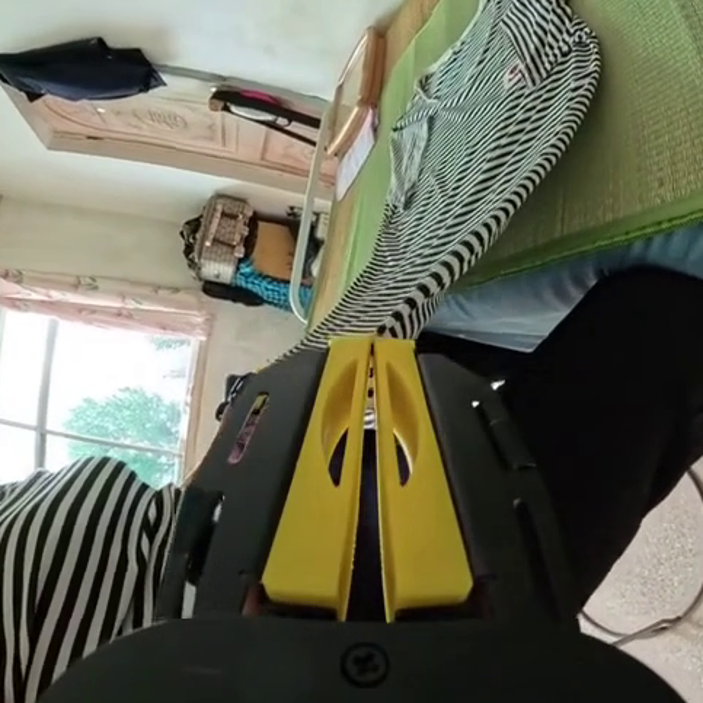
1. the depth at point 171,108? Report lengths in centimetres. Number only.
187.1
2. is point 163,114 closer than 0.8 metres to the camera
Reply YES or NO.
NO.
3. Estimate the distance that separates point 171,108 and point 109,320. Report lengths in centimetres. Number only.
210.0
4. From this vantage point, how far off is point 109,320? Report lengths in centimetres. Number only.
327.9
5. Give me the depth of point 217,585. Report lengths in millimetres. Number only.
59
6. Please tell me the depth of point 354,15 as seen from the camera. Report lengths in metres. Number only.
1.169
